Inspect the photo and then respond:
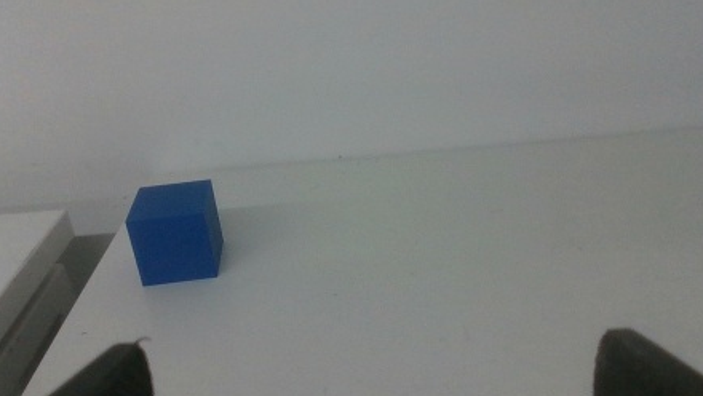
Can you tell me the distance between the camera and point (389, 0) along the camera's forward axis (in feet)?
1.901

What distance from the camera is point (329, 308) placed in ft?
1.459

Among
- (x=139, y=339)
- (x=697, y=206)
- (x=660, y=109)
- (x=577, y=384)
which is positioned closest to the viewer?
(x=577, y=384)

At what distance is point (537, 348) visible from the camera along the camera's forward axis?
0.393 meters

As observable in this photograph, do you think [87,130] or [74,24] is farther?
[87,130]

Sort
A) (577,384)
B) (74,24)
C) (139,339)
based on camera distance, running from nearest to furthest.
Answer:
1. (577,384)
2. (139,339)
3. (74,24)

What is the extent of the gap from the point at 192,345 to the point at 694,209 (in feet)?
1.154

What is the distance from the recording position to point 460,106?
0.621 metres

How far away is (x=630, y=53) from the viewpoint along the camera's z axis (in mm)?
602

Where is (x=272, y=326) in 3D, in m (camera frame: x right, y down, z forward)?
(-0.048, 0.078, 0.436)

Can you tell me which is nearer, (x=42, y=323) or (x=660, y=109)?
(x=42, y=323)

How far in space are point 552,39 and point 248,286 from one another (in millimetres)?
322

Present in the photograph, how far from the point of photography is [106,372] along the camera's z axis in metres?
0.103

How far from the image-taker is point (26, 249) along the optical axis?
54.0 cm

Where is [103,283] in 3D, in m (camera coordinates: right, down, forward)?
(-0.170, 0.059, 0.497)

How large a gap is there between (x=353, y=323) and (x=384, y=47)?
10.30 inches

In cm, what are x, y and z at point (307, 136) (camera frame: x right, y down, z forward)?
(-3.8, -5.4, 63.3)

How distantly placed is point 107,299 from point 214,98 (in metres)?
0.209

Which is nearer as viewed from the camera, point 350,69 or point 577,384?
point 577,384

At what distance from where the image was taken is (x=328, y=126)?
2.064ft

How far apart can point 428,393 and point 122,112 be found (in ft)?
1.264

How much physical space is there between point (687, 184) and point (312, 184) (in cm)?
28.9

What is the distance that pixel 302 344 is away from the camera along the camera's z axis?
0.417 metres
